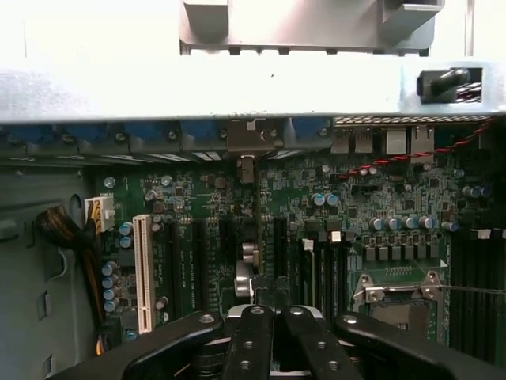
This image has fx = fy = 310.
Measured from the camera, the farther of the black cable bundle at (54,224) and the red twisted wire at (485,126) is the red twisted wire.
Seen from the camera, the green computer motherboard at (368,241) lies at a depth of 244 mm.
